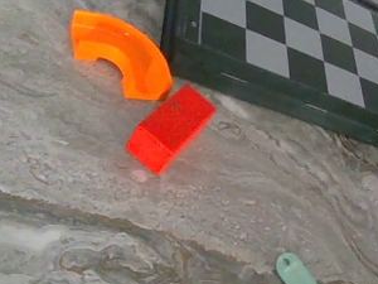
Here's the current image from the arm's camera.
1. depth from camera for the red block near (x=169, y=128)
0.334 meters
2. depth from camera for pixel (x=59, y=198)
0.310 meters
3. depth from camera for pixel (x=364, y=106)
0.422 meters
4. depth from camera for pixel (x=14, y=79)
0.346 meters
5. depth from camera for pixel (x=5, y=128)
0.323 meters
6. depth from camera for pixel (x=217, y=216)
0.346 meters
